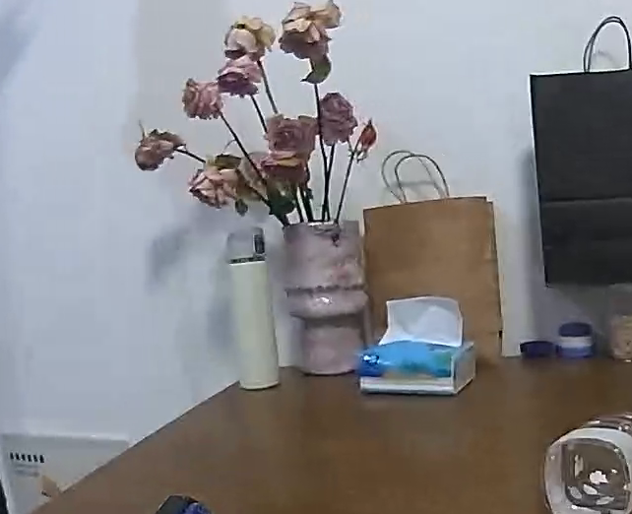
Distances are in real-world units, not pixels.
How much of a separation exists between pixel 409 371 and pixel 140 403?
2.129 ft

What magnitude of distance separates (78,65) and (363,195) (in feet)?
2.291

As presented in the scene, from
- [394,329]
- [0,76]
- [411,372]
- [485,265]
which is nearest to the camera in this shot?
[411,372]

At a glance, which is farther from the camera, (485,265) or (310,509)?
(485,265)

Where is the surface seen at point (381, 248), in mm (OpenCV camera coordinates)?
(104, -14, 970)

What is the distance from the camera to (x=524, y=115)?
3.068 feet

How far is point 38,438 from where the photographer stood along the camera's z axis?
1.266 m

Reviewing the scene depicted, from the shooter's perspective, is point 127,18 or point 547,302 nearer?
point 547,302

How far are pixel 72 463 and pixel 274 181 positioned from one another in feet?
2.699

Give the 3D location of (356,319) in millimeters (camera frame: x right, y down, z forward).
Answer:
(64, 97, 948)

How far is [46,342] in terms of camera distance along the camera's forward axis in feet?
4.047

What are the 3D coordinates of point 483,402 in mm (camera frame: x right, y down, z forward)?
(199, 174, 694)

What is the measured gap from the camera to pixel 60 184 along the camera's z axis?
120.6 centimetres

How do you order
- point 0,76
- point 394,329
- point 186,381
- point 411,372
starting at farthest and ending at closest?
point 0,76, point 186,381, point 394,329, point 411,372

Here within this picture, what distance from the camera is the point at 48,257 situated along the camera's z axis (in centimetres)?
122.1

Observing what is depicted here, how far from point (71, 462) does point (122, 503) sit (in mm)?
887

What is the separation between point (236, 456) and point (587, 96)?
678mm

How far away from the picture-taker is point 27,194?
48.64 inches

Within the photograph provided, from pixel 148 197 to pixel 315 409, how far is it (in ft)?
1.962

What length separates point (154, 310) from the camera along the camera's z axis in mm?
1146

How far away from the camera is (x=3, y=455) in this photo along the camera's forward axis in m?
1.308

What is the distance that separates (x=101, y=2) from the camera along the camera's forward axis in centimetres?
117.4

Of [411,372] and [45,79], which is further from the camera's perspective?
[45,79]
